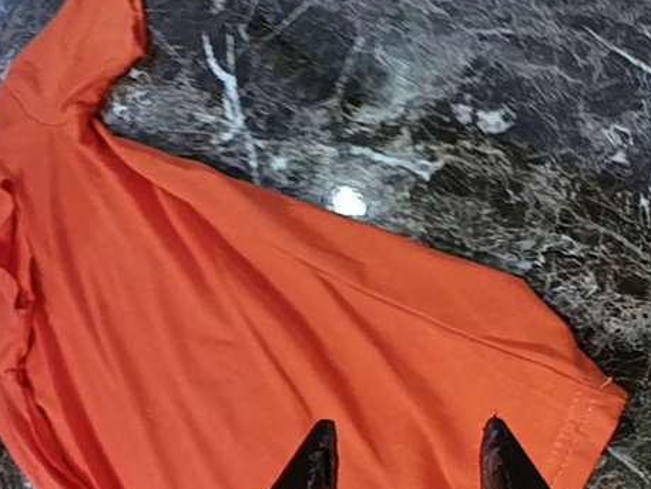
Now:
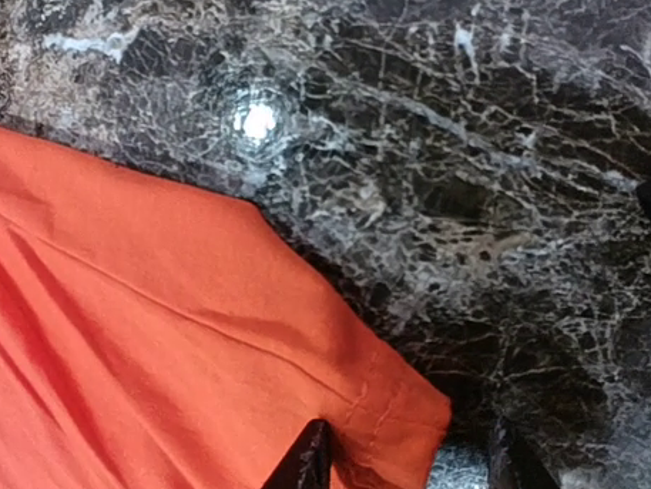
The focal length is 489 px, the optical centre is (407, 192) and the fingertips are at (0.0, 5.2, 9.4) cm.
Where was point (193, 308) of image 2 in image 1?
[482, 335]
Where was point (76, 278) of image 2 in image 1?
[379, 314]
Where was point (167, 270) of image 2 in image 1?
[465, 312]
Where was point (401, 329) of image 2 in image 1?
[598, 353]
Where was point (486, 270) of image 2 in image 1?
[645, 323]
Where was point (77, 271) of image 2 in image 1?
[382, 310]
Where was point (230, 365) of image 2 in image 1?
[504, 369]
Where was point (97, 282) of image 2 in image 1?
[400, 318]
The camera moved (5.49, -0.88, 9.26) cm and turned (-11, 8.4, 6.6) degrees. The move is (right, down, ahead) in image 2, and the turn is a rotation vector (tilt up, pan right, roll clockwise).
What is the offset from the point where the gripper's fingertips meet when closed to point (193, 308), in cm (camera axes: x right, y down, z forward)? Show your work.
Match in image 1: (482, 335)
Lens distortion: too large to triangulate
Estimated depth ≈ 10.6 cm
Right of the camera ≈ -5.1 cm
Down from the camera ≈ 2.8 cm
Offset = (right, down, depth) - fingertips = (-5.1, 2.8, 10.6) - (0.0, 5.2, 9.4) = (-5.1, -2.4, 1.2) cm
Between the fingers? no
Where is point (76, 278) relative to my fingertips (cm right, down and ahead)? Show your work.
Match in image 1: (379, 314)
Lens distortion: too large to triangulate
Estimated depth ≈ 11.4 cm
Right of the camera ≈ -9.3 cm
Down from the camera ≈ 2.4 cm
Offset = (right, down, depth) - fingertips = (-9.3, 2.4, 11.4) - (0.0, 5.2, 9.4) = (-9.3, -2.8, 2.0) cm
Between the fingers? no
